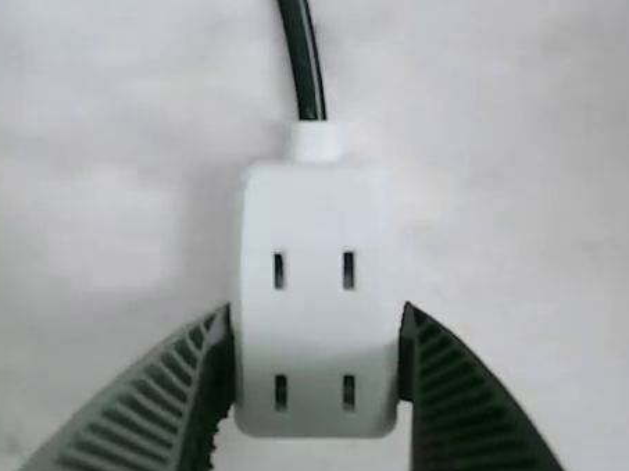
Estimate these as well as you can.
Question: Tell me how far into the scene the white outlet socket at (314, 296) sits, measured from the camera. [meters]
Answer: 0.111

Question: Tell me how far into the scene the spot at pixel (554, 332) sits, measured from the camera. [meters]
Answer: 0.131

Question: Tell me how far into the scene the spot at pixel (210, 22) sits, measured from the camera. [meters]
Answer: 0.100

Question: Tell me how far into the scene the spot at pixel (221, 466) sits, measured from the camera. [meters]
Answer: 0.146

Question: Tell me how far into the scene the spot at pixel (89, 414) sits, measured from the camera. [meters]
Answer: 0.094

